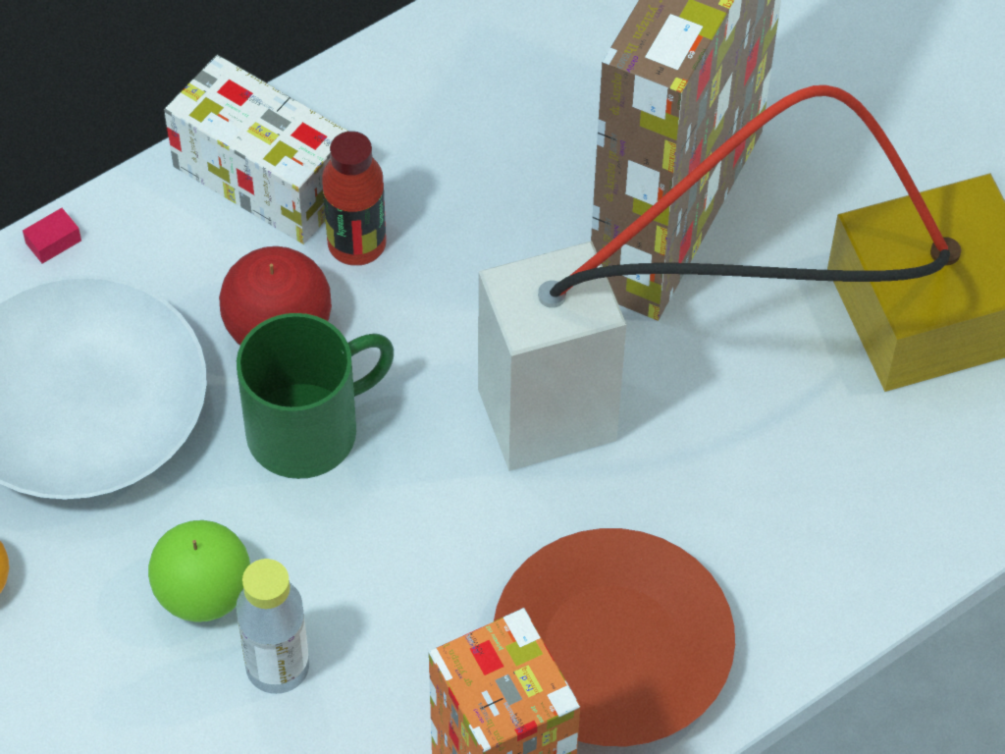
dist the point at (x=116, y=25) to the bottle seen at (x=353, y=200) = 65 cm
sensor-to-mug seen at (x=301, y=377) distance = 203 cm
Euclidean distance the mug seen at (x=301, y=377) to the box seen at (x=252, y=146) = 18 cm
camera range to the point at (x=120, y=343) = 205 cm
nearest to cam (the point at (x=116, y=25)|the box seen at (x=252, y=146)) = the box seen at (x=252, y=146)
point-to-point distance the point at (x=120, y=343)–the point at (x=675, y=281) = 41 cm
